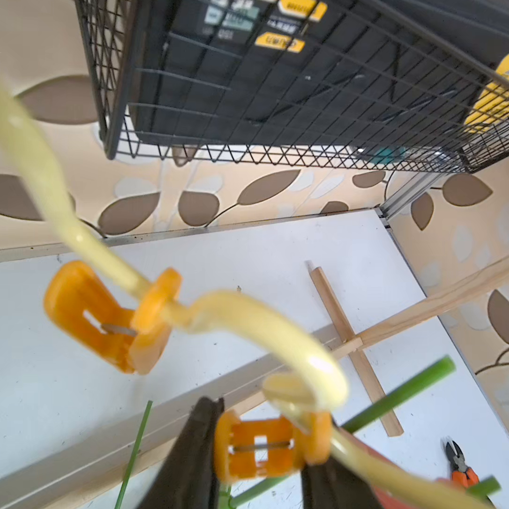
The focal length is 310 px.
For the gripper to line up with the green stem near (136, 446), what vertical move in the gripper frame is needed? down: 258 millimeters
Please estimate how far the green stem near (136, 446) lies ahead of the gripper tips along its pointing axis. 146 millimeters
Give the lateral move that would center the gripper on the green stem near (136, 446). left: 136 millimeters
